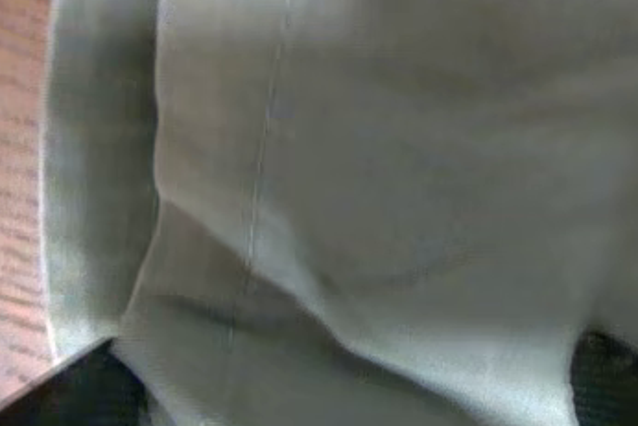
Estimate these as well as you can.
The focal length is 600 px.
Prompt: Estimate the camera's range to the grey garment at (548, 80).
Options: 3.9 in | 7.6 in | 28.0 in | 14.5 in
Response: 3.9 in

Prompt: For the gripper to line up with the grey garment at (548, 80), what vertical move in the gripper's frame is needed?
Options: 1.6 in down | 1.6 in up
Response: 1.6 in up

Prompt: gripper has to go right for the grey garment at (548, 80)?
Options: Yes | No
Response: Yes

